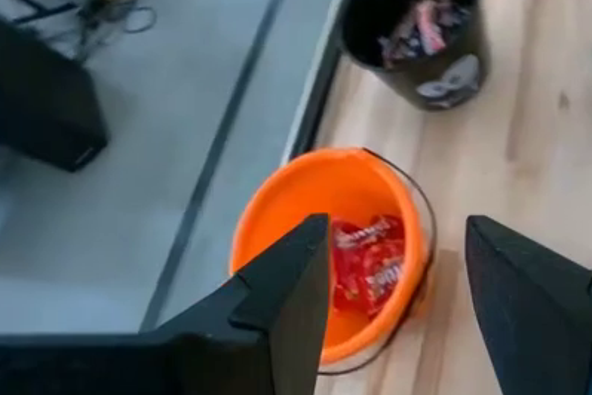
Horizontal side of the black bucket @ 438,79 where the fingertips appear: left
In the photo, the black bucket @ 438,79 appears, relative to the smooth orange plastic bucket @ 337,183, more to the right.
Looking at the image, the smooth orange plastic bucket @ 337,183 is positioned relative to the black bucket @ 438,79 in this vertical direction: down.
